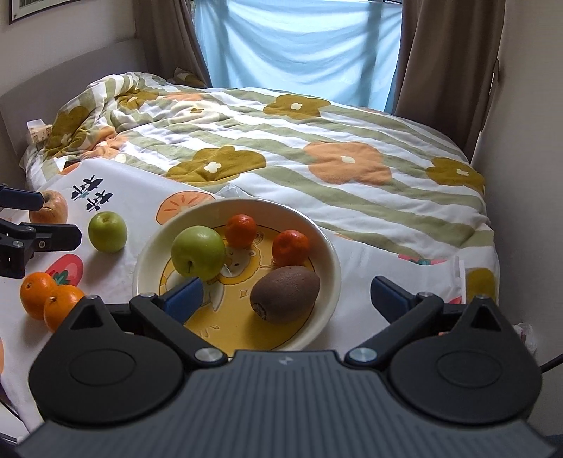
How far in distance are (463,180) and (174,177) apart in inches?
36.40

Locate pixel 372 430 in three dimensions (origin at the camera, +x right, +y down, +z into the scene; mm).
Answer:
(16, 39, 34)

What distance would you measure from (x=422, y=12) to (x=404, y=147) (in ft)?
2.330

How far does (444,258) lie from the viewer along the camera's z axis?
0.512 meters

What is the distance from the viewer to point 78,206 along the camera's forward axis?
347 millimetres

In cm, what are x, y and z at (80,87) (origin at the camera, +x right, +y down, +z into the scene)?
(-116.1, -73.7, 101.2)

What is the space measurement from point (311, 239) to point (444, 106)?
1.274 meters

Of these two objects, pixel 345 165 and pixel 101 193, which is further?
pixel 345 165

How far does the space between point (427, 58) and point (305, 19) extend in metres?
0.717

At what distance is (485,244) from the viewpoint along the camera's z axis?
0.500m

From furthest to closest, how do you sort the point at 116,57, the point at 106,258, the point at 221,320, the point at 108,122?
1. the point at 116,57
2. the point at 108,122
3. the point at 106,258
4. the point at 221,320

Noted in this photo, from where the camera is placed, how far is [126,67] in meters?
1.290

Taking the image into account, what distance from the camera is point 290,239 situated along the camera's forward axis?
261 millimetres

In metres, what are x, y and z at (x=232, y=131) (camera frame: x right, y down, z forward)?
(-0.199, -0.331, 0.962)

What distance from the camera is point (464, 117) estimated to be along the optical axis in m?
1.046

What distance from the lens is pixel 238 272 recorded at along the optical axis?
270 millimetres

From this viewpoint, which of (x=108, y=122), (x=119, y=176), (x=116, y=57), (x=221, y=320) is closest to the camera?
(x=221, y=320)

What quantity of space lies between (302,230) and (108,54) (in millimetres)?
1738

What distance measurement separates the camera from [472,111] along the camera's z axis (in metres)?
0.993

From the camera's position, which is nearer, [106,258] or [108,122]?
[106,258]

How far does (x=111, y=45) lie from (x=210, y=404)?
1.894 meters

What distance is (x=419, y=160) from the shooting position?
83.3 cm

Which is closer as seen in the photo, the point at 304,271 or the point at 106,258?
the point at 304,271
